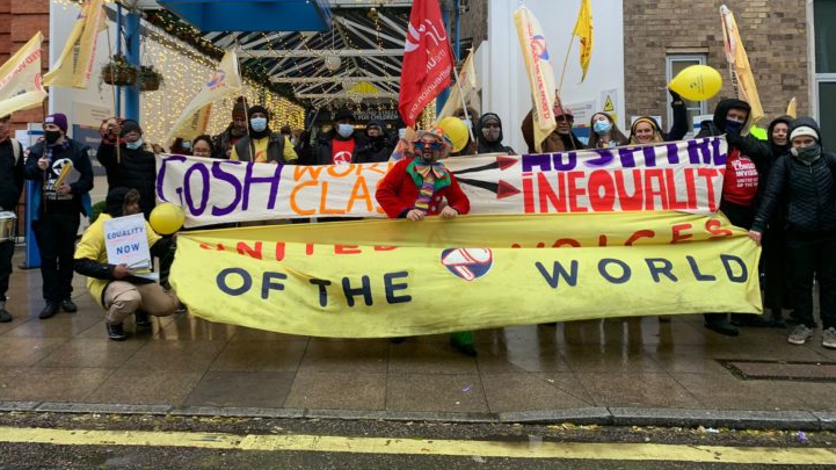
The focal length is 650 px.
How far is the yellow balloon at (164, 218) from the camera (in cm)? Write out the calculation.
Edges: (148, 219), (185, 218)
Physical span ≈ 30.8 cm
Span in pixels = sqrt((185 - 148)^2 + (219 - 218)^2) = 37 px
Distance = focal length * physical span / span in pixels = 650 * 30.8 / 37 = 541.1 cm
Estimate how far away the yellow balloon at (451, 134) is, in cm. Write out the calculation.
Edges: (443, 117), (463, 149)
Physical span ≈ 34.7 cm
Span in pixels = sqrt((463 - 443)^2 + (149 - 117)^2) = 38 px
Distance = focal length * physical span / span in pixels = 650 * 34.7 / 38 = 593.6 cm
